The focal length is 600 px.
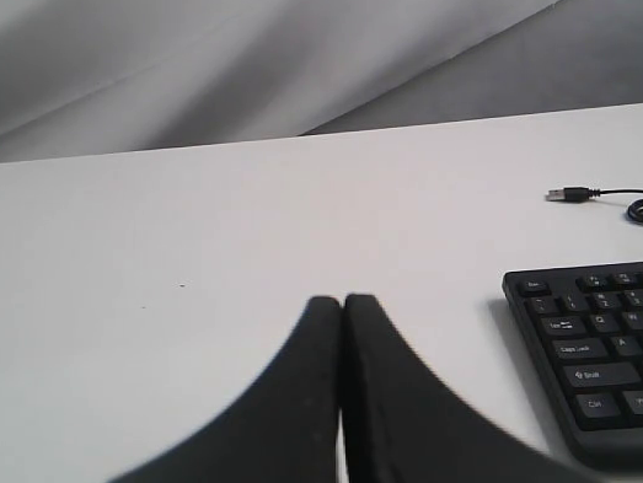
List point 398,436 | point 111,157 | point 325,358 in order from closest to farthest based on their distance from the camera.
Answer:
point 398,436 → point 325,358 → point 111,157

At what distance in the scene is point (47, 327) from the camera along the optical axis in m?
0.40

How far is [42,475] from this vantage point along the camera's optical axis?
1.034ft

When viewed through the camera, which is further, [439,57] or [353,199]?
[439,57]

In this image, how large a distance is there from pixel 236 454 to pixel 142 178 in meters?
0.54

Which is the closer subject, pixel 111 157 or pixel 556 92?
pixel 111 157

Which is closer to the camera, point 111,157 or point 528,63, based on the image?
point 111,157

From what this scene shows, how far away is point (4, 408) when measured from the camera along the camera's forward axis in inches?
13.71

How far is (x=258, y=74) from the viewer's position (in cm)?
76.7

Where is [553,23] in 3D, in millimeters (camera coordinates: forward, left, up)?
(840, -330, 309)

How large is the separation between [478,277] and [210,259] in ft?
0.66

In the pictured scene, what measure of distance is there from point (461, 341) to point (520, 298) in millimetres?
46

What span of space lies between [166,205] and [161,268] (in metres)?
0.09

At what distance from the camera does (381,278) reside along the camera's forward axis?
443 millimetres

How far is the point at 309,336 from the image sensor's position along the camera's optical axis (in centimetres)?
9.9

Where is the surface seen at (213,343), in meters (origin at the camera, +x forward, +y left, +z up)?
(0.391, 0.068, -0.064)

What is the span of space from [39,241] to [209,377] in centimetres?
21.3

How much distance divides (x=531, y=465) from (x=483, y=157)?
55.1 centimetres

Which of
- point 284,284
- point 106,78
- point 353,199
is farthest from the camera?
point 106,78

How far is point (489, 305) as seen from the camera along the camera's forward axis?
415 millimetres

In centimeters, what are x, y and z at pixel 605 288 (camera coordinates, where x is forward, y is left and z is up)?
(38.8, -18.2, -3.0)

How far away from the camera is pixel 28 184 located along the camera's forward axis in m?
0.56

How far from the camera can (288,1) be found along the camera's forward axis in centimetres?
72.4
